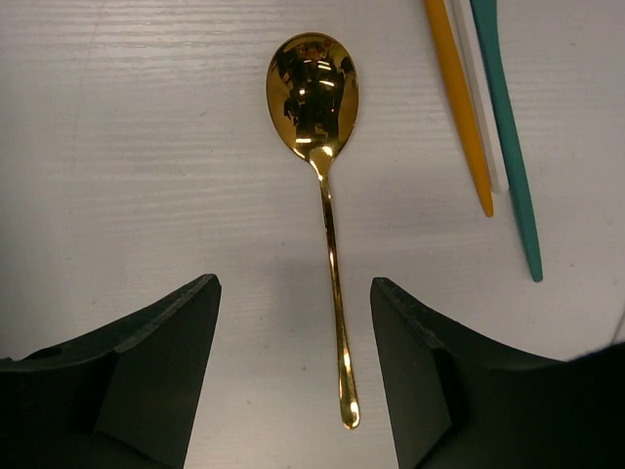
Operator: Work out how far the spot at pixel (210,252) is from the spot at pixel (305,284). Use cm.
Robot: 5.2
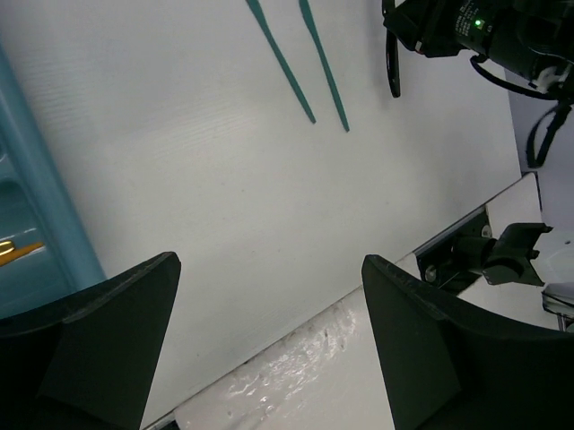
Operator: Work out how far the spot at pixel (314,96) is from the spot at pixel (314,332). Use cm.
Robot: 31.0
